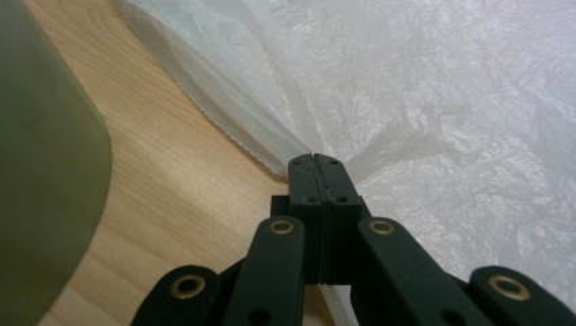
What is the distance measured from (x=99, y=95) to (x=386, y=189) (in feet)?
0.463

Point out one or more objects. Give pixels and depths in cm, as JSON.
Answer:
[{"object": "bucket wall", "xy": [41, 169], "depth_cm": 8.4}]

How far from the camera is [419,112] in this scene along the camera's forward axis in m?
0.133

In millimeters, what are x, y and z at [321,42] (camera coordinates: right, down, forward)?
(19, -66, 161)

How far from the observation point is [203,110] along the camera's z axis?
12.8cm

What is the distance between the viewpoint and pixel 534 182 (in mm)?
113

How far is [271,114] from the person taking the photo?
11.8 cm

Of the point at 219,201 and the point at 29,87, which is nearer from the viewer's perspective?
the point at 29,87

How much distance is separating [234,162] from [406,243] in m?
0.077

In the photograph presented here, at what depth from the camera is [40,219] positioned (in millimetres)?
85

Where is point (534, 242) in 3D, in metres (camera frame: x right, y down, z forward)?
(0.080, 0.026, 0.095)

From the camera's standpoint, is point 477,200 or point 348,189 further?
point 477,200

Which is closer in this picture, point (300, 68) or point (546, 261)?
point (546, 261)

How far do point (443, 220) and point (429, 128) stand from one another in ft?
0.172

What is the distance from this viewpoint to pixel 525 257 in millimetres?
84

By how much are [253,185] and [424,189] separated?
61 millimetres

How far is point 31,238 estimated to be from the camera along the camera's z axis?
0.084 m

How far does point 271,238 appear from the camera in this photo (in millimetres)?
66
